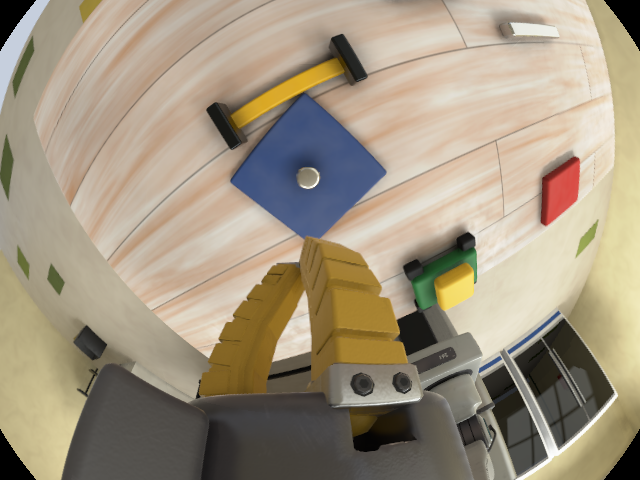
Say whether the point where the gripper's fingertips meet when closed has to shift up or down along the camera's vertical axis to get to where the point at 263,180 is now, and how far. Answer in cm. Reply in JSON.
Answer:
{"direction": "up", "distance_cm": 8.7}

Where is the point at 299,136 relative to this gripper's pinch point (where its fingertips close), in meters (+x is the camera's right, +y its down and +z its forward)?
(-0.016, -0.131, 0.086)

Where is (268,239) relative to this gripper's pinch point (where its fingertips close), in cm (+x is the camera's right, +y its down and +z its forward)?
(-6.2, -1.9, 15.6)

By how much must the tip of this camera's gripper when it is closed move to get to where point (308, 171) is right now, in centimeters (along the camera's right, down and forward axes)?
(-0.5, -9.1, 8.9)

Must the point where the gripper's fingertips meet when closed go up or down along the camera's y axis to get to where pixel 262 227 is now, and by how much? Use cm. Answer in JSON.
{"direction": "up", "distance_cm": 3.5}

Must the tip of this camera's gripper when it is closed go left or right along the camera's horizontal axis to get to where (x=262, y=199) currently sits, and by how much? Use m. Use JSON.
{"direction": "left", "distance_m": 0.062}

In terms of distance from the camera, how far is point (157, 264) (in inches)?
12.04

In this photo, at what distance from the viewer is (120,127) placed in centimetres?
19.4

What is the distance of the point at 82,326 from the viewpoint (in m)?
1.718

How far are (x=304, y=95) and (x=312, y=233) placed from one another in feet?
0.548

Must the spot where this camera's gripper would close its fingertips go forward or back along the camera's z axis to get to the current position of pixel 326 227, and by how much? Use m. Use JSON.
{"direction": "forward", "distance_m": 0.143}

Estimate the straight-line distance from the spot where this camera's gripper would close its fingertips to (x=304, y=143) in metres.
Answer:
0.154

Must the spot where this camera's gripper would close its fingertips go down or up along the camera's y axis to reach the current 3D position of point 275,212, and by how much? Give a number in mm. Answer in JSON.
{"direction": "up", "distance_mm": 52}

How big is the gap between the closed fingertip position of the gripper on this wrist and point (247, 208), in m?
0.167

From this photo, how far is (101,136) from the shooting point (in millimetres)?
192

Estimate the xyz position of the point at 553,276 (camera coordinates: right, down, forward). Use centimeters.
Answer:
(296.1, 46.3, 169.9)

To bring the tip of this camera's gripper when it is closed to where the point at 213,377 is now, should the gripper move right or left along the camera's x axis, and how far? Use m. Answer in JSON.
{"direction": "left", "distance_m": 0.037}

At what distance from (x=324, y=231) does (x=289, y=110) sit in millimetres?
153

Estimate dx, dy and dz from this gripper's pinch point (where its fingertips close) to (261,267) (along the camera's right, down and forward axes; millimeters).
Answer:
(-78, 22, 178)

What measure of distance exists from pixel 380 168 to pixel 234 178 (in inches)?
6.79
